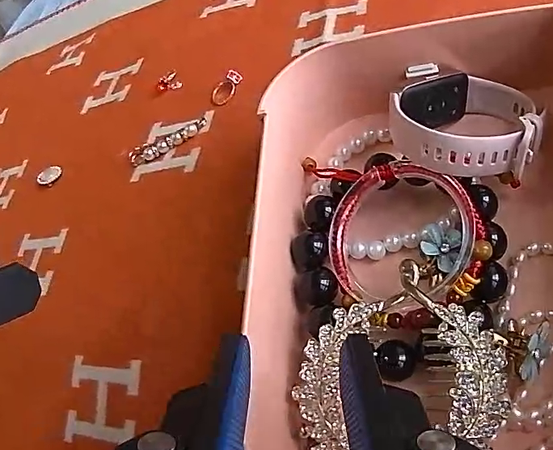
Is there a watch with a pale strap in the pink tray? Yes, there is.
depth of the spot at pixel 129,34
Measure in centimeters. Format: JSON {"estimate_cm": 39.5}
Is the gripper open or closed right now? It's open.
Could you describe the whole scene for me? A pink tray holding jewelry and accessories sits on an orange cloth patterned with pale letter H shapes. Inside are a pale-strapped watch, strings of white pearl-like beads, large black beads, a clear ring-shaped bangle with red cord, and sparkly leaf-shaped hair ornaments. A few small pieces, including a ring, lie on the cloth outside, and dark gripper fingers reach in from the bottom edge.
So how far away from us is the crystal leaf hair comb at 469,370 in this picture, in centimeters? Format: JSON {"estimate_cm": 14.4}
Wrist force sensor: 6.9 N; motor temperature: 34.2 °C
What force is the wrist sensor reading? The wrist force sensor reads 6.9 N.
What is the range offset of the spot at pixel 55,189 behind the spot at pixel 360,347, in centimeters? Format: JSON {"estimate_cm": 21.2}
